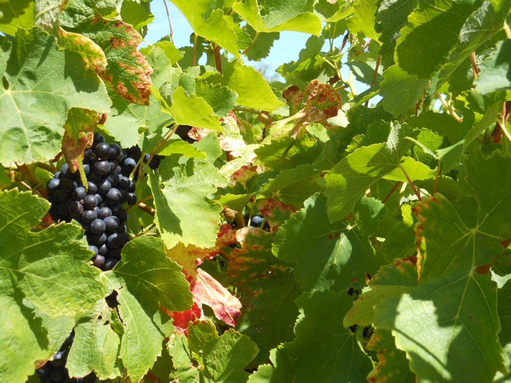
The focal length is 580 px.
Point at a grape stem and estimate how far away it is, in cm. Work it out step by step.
Location: (254, 112)
Endpoints: (234, 107), (274, 120)
Size in the image = sqrt((274 - 234)^2 + (120 - 107)^2) = 42 px
True size: about 5.8 cm
Distance = focal length * true size / size in the image = 580 * 5.8 / 42 = 80.1 cm
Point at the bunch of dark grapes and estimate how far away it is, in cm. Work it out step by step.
Location: (97, 199)
Endpoints: (94, 134), (102, 270)
Size in the image = sqrt((102 - 94)^2 + (270 - 134)^2) = 136 px
True size: about 13.1 cm
Distance = focal length * true size / size in the image = 580 * 13.1 / 136 = 55.9 cm
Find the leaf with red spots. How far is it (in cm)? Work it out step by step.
Location: (262, 291)
Endpoints: (250, 227), (265, 360)
Size in the image = sqrt((265 - 250)^2 + (360 - 227)^2) = 134 px
True size: about 14.8 cm
Distance = focal length * true size / size in the image = 580 * 14.8 / 134 = 64.1 cm
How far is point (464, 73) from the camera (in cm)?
62.5
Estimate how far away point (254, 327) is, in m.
0.629
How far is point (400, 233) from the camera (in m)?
0.590
